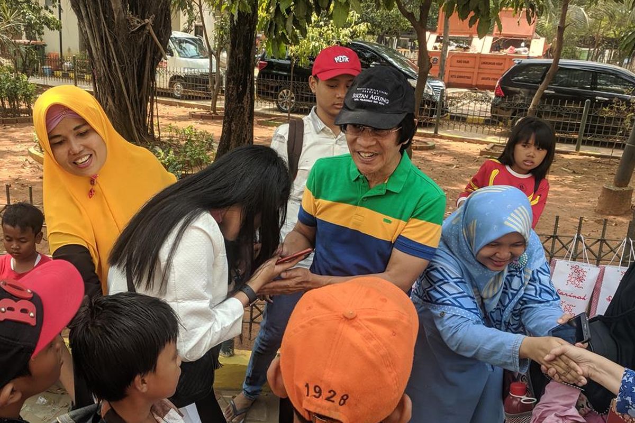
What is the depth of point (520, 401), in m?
1.848
